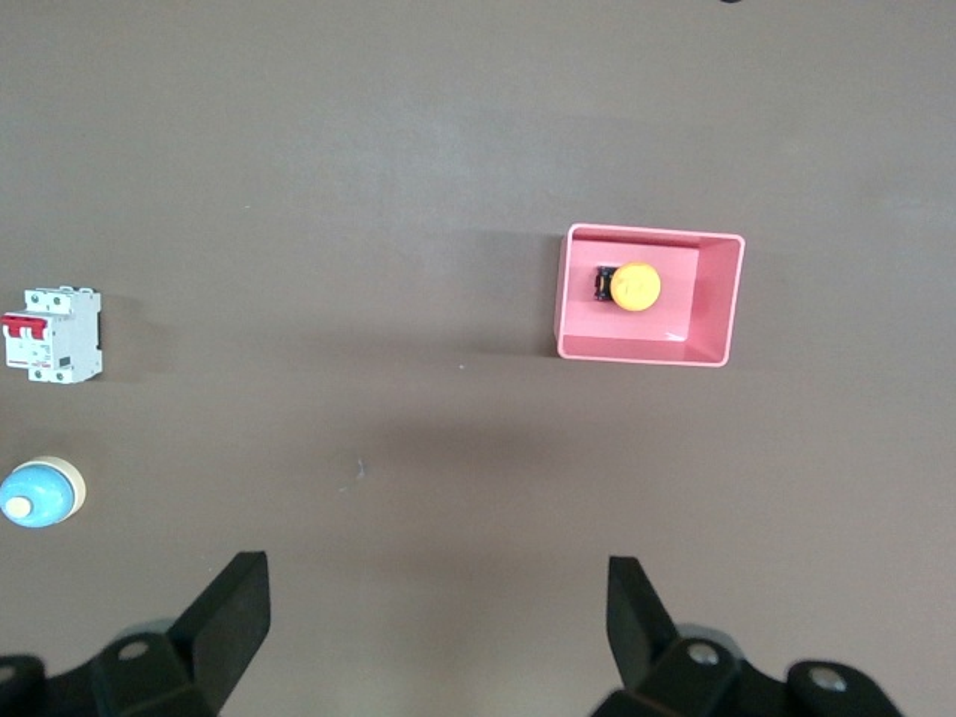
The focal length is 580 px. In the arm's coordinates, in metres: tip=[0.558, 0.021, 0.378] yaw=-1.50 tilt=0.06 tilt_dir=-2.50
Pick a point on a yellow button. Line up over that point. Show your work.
Yellow button: at (635, 283)
Going straight down, the gripper lands at: (452, 356)
Gap right in the picture ≈ 0.145 m
Gap up in the picture ≈ 0.070 m
Picture right, in the arm's axes = (cos(yaw), sin(yaw)) = (cos(-1.50), sin(-1.50)) = (0.071, -0.997)
Picture up, in the arm's axes = (-sin(yaw), cos(yaw)) = (0.997, 0.071)
Move = gap right * picture right + gap up * picture up = 0.145 * (0.071, -0.997) + 0.070 * (0.997, 0.071) = (0.080, -0.140) m
Target = tip + move = (0.558, 0.021) + (0.080, -0.140) = (0.638, -0.119) m
Length of the move = sqrt(0.080^2 + (-0.140)^2) = 0.161 m
Already lined up (within 0.02 m)? 0.161 >= 0.02, so no
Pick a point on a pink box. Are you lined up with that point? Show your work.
Pink box: at (684, 329)
Going straight down, the gripper lands at: (452, 356)
Gap right in the picture ≈ 0.219 m
Gap up in the picture ≈ 0.023 m
Picture right, in the arm's axes = (cos(yaw), sin(yaw)) = (cos(-1.50), sin(-1.50)) = (0.071, -0.997)
Picture up, in the arm's axes = (-sin(yaw), cos(yaw)) = (0.997, 0.071)
Move = gap right * picture right + gap up * picture up = 0.219 * (0.071, -0.997) + 0.023 * (0.997, 0.071) = (0.038, -0.217) m
Target = tip + move = (0.558, 0.021) + (0.038, -0.217) = (0.596, -0.196) m
Length of the move = sqrt(0.038^2 + (-0.217)^2) = 0.220 m
Lined up (within 0.02 m)? 0.220 >= 0.02, so no
